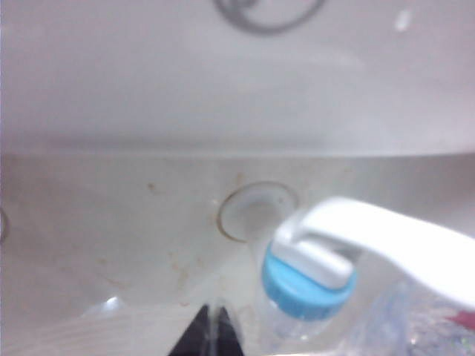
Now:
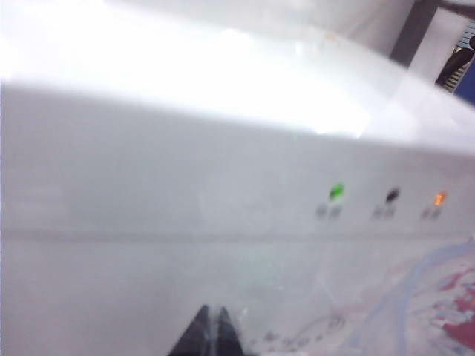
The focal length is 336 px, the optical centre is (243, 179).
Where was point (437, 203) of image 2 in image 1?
out of view
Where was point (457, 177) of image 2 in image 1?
out of view
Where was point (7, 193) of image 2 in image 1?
out of view
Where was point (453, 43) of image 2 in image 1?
out of view
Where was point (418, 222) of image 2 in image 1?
out of view
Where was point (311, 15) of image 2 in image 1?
out of view
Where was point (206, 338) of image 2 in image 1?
on the gripper
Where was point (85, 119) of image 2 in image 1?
out of view
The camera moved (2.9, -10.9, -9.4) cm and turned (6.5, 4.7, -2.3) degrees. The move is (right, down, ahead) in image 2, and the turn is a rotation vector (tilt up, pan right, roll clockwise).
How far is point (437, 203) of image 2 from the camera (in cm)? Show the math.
Match in image 1: out of view, so can't triangulate
Depth ≈ 12.6 cm
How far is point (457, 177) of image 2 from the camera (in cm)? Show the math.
Match in image 1: out of view, so can't triangulate
Depth ≈ 12.2 cm
